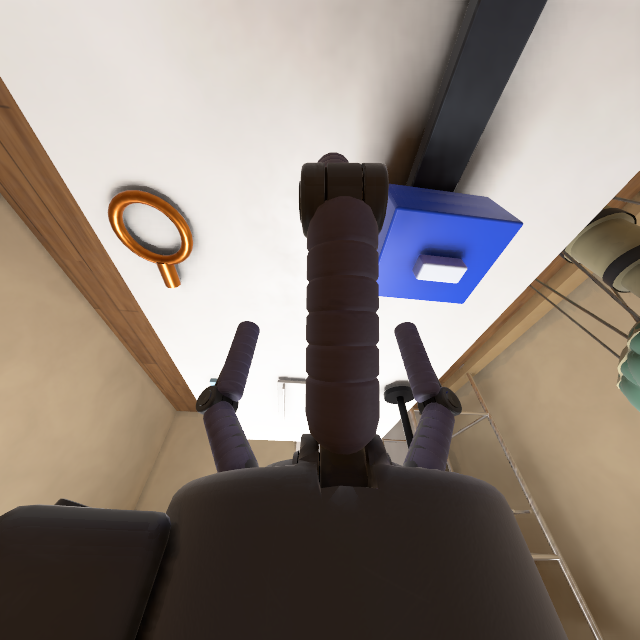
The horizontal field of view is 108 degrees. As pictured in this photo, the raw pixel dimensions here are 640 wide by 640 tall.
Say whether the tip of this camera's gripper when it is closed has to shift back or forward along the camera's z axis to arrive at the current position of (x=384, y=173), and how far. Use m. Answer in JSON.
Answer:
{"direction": "back", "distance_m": 0.089}

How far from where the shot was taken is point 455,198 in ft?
0.62

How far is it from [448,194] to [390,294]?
9.4 centimetres

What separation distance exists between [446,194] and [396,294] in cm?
9.0

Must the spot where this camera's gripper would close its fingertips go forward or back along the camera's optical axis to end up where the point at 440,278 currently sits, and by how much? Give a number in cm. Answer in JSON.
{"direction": "forward", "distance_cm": 5.5}

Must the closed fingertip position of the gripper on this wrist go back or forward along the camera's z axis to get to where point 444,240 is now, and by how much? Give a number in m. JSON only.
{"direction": "forward", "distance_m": 0.046}

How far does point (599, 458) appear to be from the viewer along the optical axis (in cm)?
130.6

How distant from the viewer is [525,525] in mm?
1676

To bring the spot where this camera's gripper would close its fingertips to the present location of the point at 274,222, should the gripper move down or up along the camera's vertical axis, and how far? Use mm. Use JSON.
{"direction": "up", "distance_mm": 91}

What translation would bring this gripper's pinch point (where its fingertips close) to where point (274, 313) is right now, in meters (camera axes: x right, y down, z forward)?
(-0.074, 0.006, 0.225)

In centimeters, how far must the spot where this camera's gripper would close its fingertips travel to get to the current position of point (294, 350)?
30.6

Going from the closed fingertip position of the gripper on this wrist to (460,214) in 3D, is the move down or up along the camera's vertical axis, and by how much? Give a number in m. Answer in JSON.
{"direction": "up", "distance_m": 0.059}

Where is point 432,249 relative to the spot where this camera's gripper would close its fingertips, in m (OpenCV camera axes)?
(0.083, -0.039, 0.052)

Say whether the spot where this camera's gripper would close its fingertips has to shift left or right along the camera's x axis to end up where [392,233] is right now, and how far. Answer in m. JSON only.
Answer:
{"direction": "right", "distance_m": 0.049}

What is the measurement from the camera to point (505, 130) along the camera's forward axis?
0.643 feet

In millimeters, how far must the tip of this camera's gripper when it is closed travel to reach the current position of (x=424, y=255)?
100

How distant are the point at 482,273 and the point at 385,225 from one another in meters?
0.10

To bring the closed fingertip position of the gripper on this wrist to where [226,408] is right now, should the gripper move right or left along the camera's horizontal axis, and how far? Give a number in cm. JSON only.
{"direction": "left", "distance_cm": 4.9}

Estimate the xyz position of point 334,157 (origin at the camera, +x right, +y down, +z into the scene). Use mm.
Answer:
(5, -53, 75)

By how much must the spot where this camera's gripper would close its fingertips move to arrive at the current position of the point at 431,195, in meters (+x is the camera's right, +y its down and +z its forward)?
(0.085, -0.084, 0.056)
